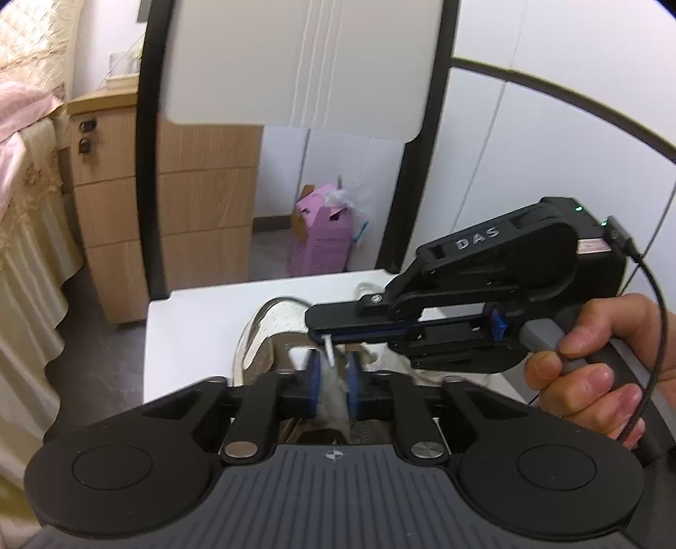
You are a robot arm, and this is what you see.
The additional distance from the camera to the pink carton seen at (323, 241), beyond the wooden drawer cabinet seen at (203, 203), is 0.259 meters.
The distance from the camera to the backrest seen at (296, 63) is 0.256 meters.
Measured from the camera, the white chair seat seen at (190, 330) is 0.293 meters away.
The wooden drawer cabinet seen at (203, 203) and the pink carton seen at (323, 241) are 0.366 meters apart.
